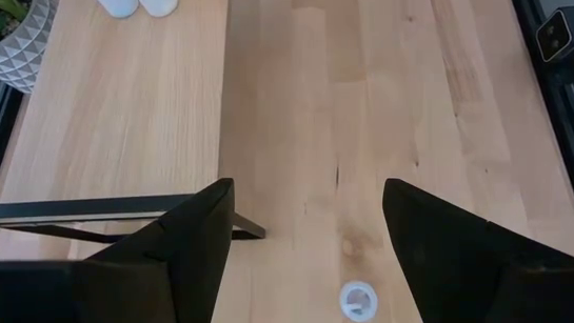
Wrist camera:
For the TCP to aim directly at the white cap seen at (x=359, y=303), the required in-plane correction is seven centimetres to the right and twenty-one centimetres down.
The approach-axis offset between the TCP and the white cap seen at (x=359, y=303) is sixteen centimetres.
